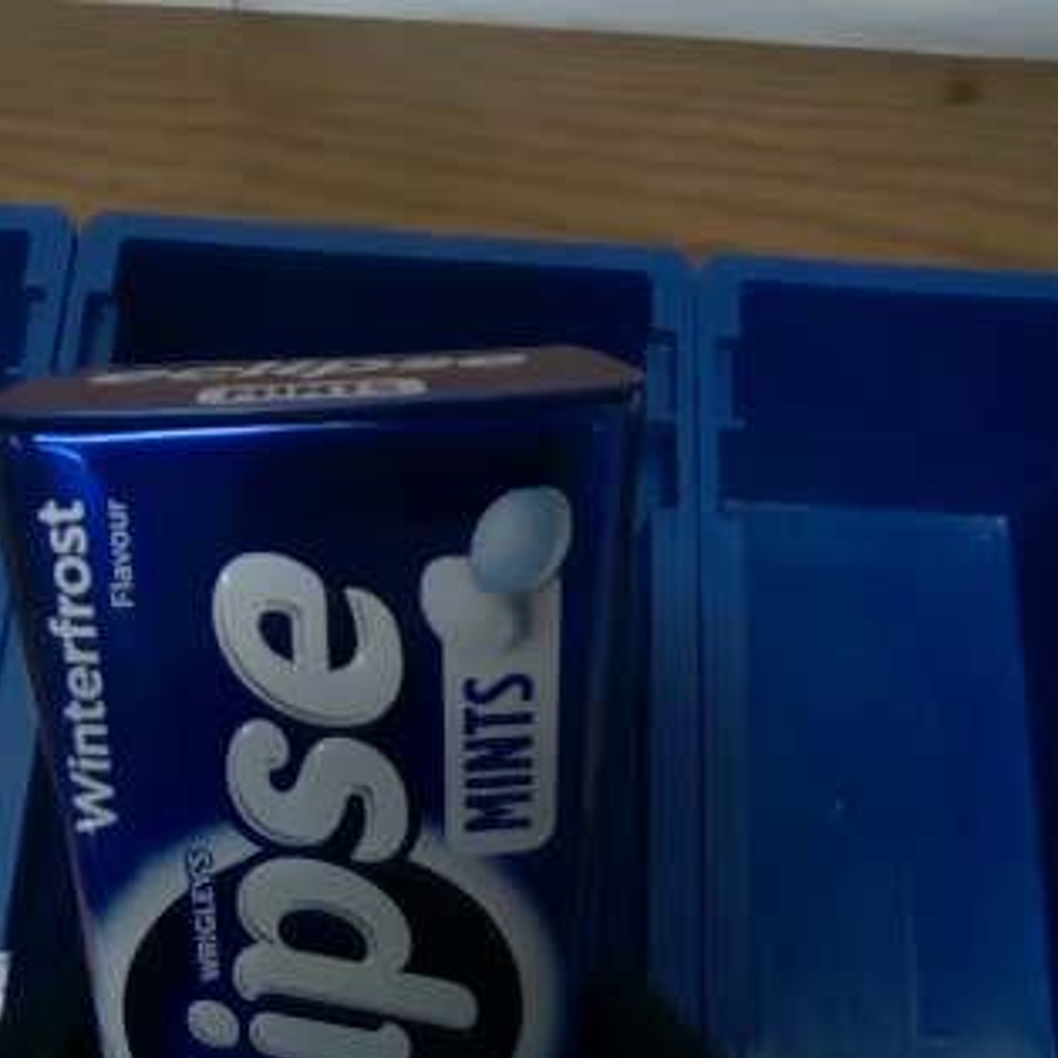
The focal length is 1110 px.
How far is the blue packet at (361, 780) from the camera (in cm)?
7.1
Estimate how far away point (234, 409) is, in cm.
6.6
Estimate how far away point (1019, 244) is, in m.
0.28
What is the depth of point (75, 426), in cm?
6.4
